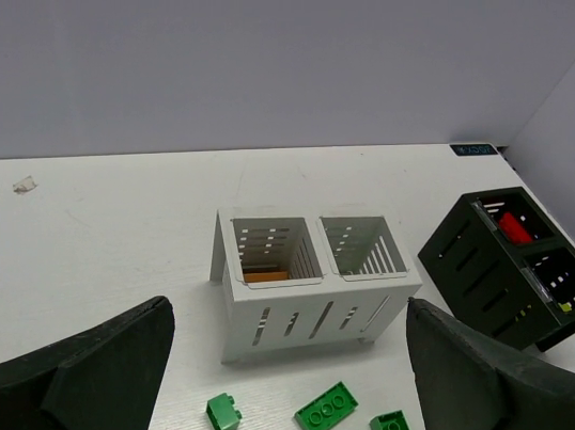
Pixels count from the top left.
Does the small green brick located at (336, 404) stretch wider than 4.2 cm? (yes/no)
No.
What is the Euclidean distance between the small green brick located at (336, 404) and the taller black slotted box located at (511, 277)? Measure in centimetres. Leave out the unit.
24.3
